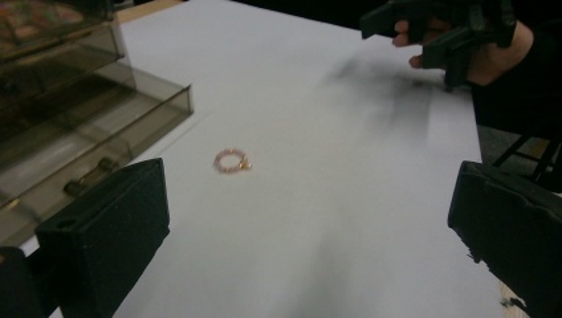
What's the distance to the spot at pixel (488, 134) from the camera position? No need to be exact. 134 centimeters
How much distance lies between the spot at pixel (119, 198) and the open drawer seen at (100, 150), point to point? No need to be exact. 15 centimeters
Is the open drawer seen at (100, 150) more than 8.1 centimeters from where the picture was taken? (Y/N) Y
Guess how far the spot at pixel (479, 33) is from the lens. No need to be exact. 24 centimeters
The spot at pixel (488, 134) and the spot at pixel (130, 153): distance? No need to be exact. 156 centimeters
So how far away from us is the spot at pixel (210, 236) in this picture? No need to be exact. 19 centimeters
Quick one: depth of the spot at pixel (476, 211)? No need to be exact. 8 centimeters
Need depth of the spot at pixel (36, 190) from the camera. No need to be exact. 16 centimeters
